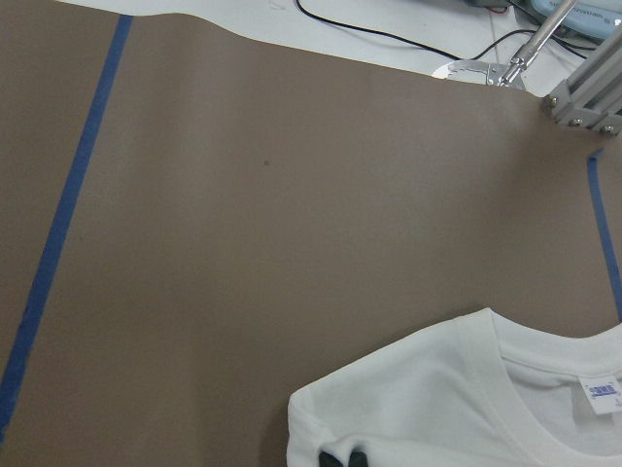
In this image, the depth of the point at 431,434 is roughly 27.2 cm.
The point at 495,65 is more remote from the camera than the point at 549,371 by 24.6 cm.
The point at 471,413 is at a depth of 28.2 cm.
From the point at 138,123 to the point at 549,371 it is 33.1 cm.
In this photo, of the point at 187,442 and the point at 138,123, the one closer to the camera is the point at 187,442.
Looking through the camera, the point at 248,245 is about 29.9 cm away.
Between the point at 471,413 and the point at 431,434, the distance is 3.1 cm.
